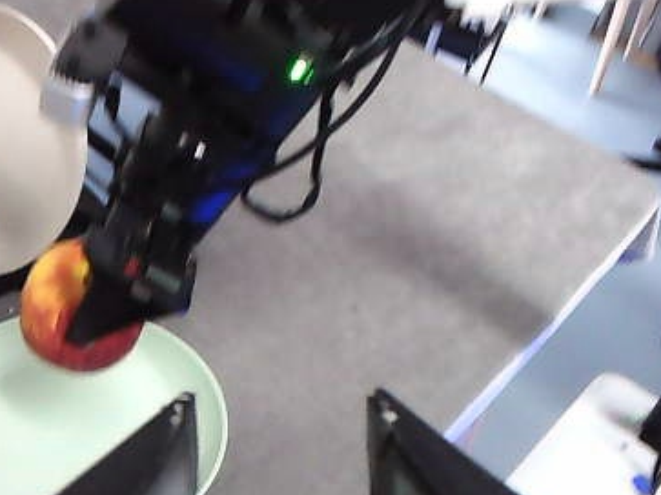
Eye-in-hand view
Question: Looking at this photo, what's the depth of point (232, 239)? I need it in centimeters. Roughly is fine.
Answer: 76 cm

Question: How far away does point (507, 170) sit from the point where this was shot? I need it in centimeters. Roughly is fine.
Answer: 98 cm

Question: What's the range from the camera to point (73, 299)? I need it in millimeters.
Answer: 462 mm

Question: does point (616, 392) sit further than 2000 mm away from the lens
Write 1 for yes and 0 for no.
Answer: 0

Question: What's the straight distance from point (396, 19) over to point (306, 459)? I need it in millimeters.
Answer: 342 mm

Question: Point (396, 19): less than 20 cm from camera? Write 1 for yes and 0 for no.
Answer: 0

